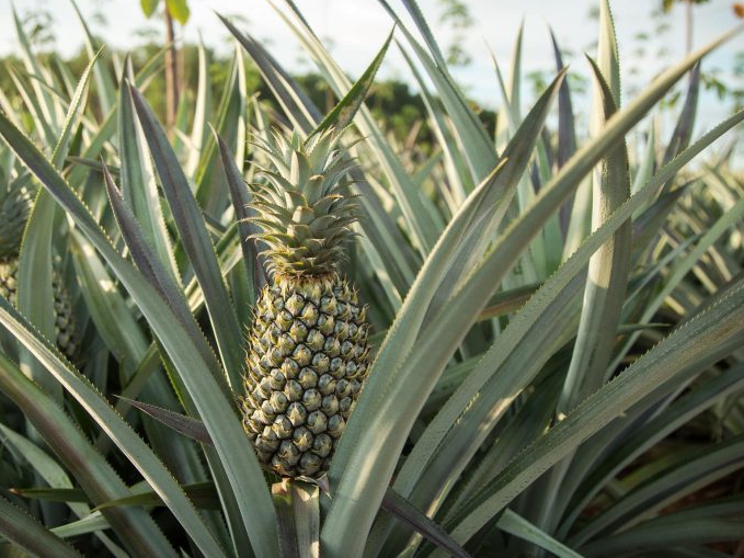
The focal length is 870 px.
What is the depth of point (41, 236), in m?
0.877
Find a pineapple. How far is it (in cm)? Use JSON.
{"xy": [304, 310], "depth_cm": 75.3}
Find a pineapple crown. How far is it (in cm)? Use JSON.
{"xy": [304, 204], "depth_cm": 74.0}
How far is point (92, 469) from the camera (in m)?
0.736
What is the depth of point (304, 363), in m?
0.755
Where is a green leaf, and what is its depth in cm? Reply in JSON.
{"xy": [194, 241], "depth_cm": 87.2}
